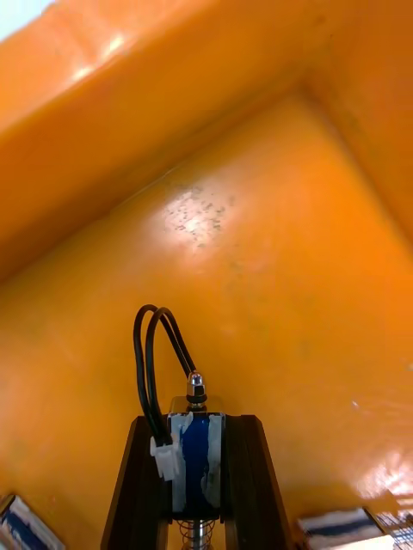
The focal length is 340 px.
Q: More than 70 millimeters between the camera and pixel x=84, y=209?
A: yes
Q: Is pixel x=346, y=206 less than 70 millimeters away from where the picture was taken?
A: no
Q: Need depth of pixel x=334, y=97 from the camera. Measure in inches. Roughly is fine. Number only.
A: 5
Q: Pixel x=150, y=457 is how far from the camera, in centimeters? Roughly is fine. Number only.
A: 9
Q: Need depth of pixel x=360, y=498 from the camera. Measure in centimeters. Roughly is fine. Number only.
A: 13
